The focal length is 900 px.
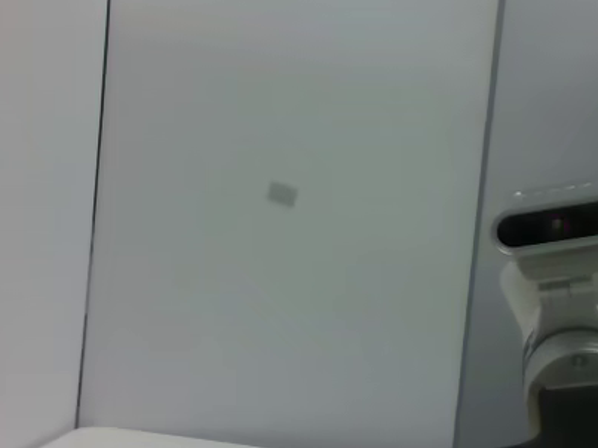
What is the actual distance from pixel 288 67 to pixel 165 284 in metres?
0.252

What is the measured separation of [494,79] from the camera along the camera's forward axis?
2.887 feet

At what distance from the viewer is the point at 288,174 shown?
0.907 meters

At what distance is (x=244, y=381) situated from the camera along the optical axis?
0.919 m

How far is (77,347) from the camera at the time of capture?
0.919 meters

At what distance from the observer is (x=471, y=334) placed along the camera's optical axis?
895 millimetres

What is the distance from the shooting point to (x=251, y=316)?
3.002ft

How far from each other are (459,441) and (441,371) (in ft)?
0.242

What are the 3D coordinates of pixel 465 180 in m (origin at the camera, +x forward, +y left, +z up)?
(0.887, -0.164, 0.043)

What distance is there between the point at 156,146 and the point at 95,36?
0.398ft

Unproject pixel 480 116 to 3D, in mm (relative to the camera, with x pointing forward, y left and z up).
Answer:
(884, -177, 106)

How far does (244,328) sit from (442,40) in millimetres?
349

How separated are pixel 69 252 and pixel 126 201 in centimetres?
8.1

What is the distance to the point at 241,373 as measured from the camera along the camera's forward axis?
91.9cm

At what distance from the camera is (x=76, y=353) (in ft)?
3.007

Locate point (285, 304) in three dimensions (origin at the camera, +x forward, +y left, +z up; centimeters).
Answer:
(91.0, 1.4, -8.2)

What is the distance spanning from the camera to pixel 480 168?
886 millimetres

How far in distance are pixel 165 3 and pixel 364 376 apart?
426 millimetres
